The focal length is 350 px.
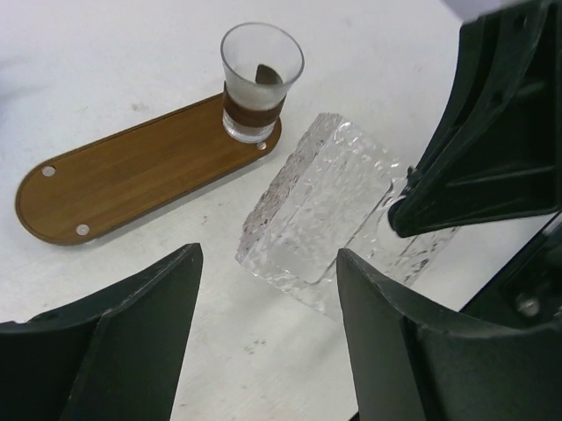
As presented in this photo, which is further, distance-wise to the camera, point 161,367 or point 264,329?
point 264,329

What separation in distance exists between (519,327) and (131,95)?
58.0 cm

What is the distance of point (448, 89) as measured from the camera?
1.892ft

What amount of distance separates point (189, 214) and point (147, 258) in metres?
0.067

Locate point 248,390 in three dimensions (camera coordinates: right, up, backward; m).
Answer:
(-0.031, -0.178, -0.346)

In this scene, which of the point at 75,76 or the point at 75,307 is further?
the point at 75,76

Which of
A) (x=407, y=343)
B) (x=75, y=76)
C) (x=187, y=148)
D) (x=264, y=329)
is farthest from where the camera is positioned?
(x=75, y=76)

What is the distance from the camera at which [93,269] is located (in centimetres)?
35.6

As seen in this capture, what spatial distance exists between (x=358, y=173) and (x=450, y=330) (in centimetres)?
12.8

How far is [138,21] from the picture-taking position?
48.9cm

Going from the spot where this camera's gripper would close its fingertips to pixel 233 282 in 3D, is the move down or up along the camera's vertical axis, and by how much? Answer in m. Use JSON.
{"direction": "down", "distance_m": 0.059}

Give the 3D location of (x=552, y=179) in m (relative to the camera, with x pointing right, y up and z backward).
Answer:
(0.133, 0.017, -0.166)

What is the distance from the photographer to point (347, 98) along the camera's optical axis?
51.8 cm

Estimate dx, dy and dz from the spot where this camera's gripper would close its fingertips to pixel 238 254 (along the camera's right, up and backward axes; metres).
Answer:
(-0.020, -0.008, -0.064)

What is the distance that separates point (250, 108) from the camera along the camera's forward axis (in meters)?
0.358

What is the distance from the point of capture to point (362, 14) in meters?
0.600

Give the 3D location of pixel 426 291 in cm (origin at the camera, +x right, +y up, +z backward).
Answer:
(18.4, -9.6, -42.9)

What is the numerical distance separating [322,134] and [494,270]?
39.9 centimetres

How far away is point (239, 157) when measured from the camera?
41.2 cm

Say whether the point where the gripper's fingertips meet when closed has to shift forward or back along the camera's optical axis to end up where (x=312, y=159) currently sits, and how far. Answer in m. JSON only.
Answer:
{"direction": "forward", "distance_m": 0.035}

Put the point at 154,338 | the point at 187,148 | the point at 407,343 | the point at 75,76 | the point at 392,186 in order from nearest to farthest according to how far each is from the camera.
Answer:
the point at 407,343
the point at 154,338
the point at 392,186
the point at 187,148
the point at 75,76

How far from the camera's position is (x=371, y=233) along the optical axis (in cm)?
19.6

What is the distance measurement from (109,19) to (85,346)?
55.0 centimetres

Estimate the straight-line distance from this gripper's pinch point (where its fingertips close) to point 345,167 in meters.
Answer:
0.067

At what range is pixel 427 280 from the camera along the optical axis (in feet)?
1.427

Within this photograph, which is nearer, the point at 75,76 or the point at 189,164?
the point at 189,164

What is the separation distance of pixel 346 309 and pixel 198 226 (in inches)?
11.60
